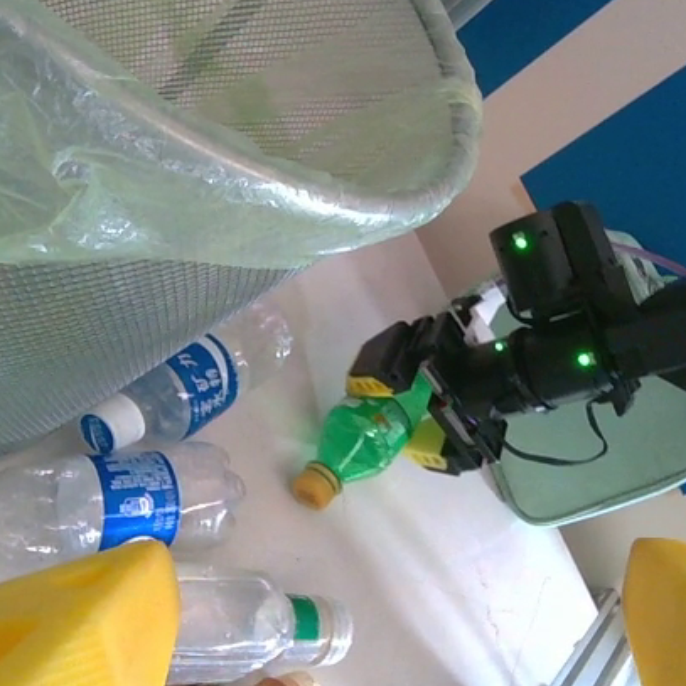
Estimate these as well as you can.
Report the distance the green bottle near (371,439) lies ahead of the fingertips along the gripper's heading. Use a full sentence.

The axial distance from the jaws to the green bottle near (371,439) is 329 millimetres.

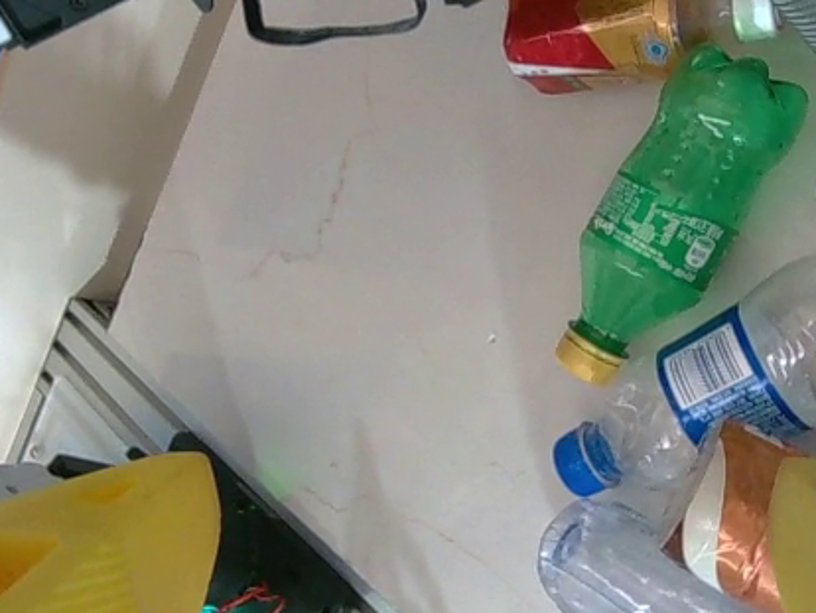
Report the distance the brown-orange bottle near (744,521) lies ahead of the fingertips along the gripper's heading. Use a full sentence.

The axial distance from the jaws to the brown-orange bottle near (744,521) is 115 millimetres.

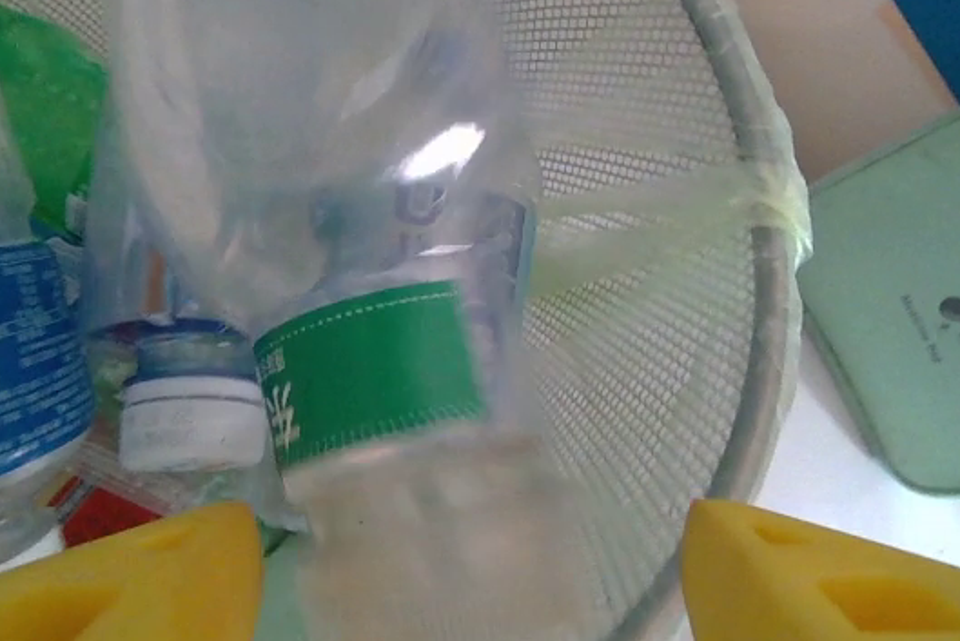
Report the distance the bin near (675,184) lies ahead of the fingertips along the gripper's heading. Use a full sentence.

The axial distance from the jaws to the bin near (675,184) is 115 millimetres.

